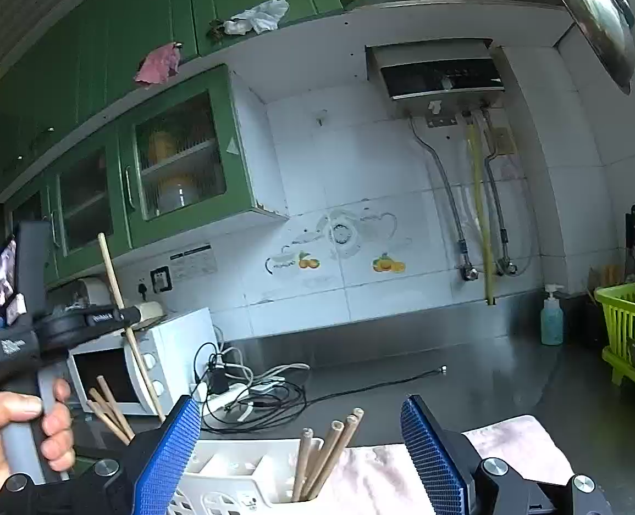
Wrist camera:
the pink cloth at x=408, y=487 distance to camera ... 35.6 cm.
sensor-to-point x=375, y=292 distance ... 103.2 cm.
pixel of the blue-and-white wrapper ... Blue-and-white wrapper not found.
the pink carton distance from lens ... Not visible.
